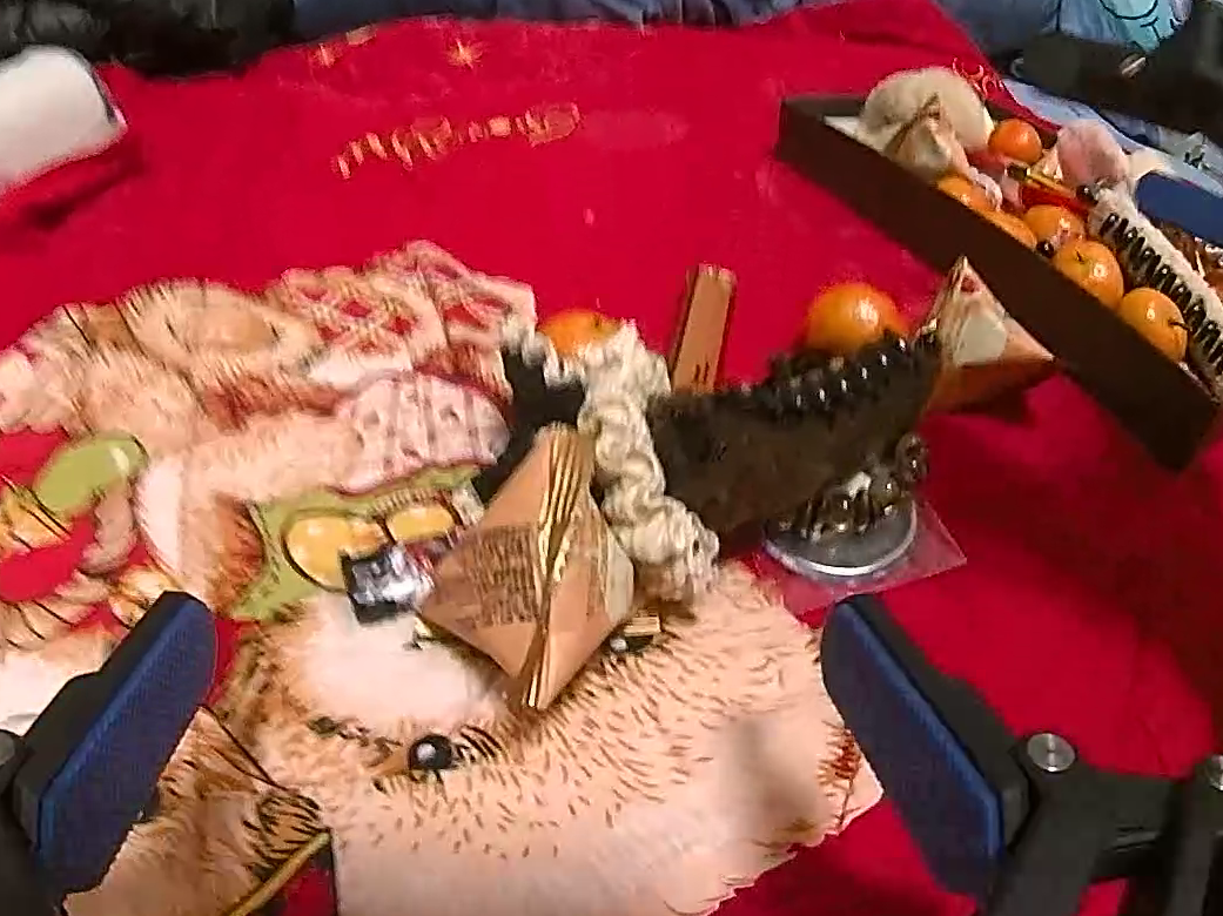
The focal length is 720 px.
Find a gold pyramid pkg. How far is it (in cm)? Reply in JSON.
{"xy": [541, 579], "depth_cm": 13.6}
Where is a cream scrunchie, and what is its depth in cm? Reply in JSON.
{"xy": [652, 471], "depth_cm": 15.1}
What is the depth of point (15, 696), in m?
0.134
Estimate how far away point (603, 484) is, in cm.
15.2
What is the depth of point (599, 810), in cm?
13.0
